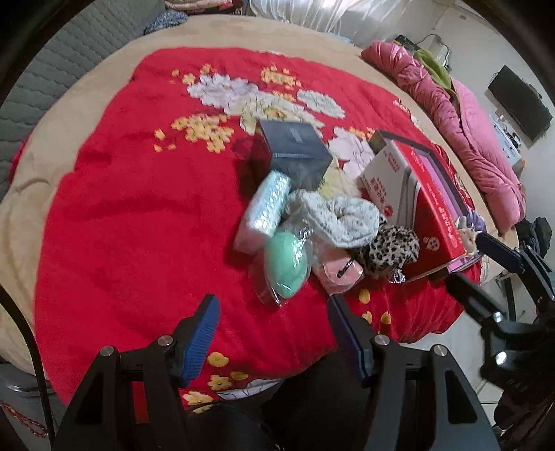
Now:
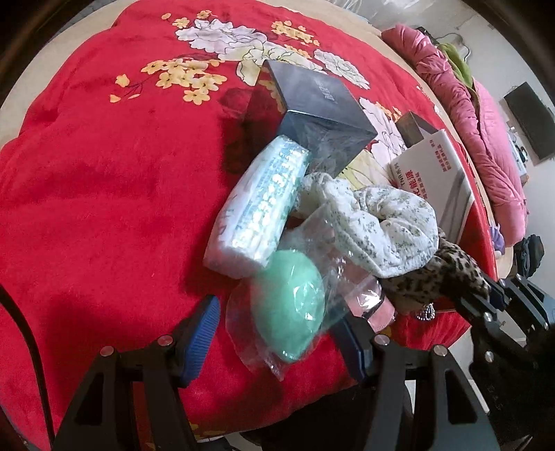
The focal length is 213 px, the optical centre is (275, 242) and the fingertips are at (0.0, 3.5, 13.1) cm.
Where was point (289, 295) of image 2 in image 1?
[285, 253]
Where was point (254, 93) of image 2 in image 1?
[254, 140]
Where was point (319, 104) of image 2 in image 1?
[294, 147]
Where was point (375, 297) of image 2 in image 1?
[344, 260]
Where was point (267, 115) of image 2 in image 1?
[263, 156]
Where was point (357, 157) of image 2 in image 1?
[328, 175]
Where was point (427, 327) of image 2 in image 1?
[409, 296]
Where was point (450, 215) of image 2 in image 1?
[404, 206]
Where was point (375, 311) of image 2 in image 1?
[346, 269]
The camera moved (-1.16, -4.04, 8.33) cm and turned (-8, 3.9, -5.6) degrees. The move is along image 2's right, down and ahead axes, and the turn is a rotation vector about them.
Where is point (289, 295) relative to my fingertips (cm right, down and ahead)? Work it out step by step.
Match in image 1: (285, 253)
Lens distortion: small
Corrected for the turn = (285, 253) rotated by (8, -3.9, 5.6) degrees = (271, 223)
Shift in y = 223 - 295 = -72 px
Pixels from centre = 223 - 242 = -19 px
Depth = (focal length · move down - pixels from centre · move ahead) / shift = (213 · (-4.04) - (-19) · 8.33) / (-72) = (-860.52 - (-158.27)) / (-72) = -702.25 / (-72) = 9.8 cm
Right of the camera = (x - centre x) · depth / focal length = (289 - 275) · 9.8 / 213 = 0.6 cm
Down from the camera = (y - centre y) · depth / focal length = (295 - 242) · 9.8 / 213 = 2.4 cm
Offset = (right, down, depth) - fingertips = (0.6, 2.4, 9.8) - (0.0, 3.5, 13.1) = (0.6, -1.1, -3.3) cm
Between the fingers? no
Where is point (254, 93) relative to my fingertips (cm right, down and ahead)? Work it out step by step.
Match in image 1: (254, 140)
Lens distortion: too large to triangulate
Depth by eye ≈ 14.1 cm
Right of the camera ≈ -1.7 cm
Down from the camera ≈ -12.1 cm
Offset = (right, down, depth) - fingertips = (-1.7, -12.1, 14.1) - (0.0, 3.5, 13.1) = (-1.7, -15.6, 1.0) cm
Between the fingers? no
